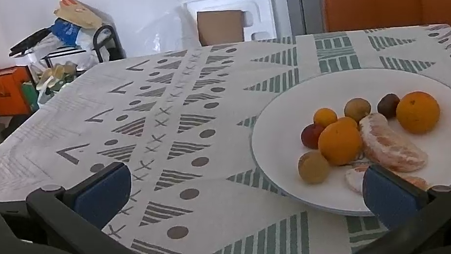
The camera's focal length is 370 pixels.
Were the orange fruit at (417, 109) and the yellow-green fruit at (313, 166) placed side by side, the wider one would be the orange fruit.
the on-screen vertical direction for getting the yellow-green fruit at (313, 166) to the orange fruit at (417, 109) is up
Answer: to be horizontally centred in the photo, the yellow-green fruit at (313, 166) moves left.
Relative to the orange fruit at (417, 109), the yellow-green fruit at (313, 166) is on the left in the image.
